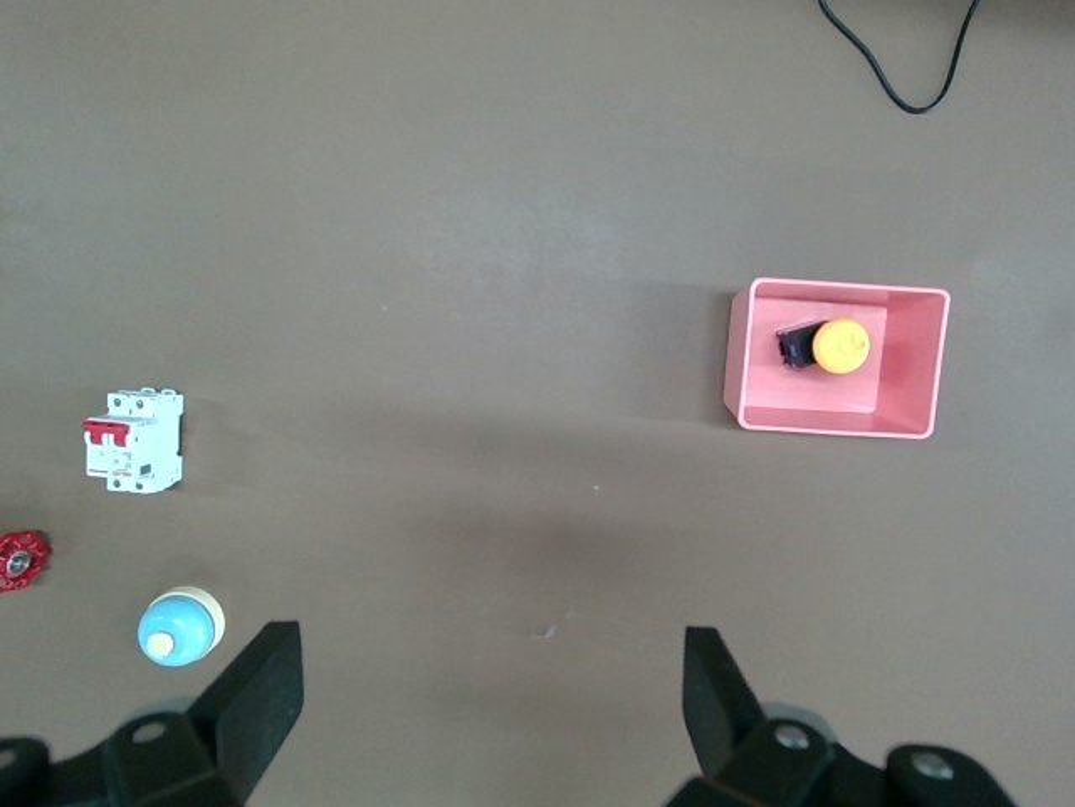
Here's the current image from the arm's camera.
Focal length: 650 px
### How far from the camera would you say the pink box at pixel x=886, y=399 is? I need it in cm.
about 52.8 centimetres

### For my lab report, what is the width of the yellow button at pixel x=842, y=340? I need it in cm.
about 3.9 centimetres

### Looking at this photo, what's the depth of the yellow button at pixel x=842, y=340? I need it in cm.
about 45.2 centimetres

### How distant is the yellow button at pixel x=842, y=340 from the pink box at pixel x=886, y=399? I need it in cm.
about 11.1 centimetres

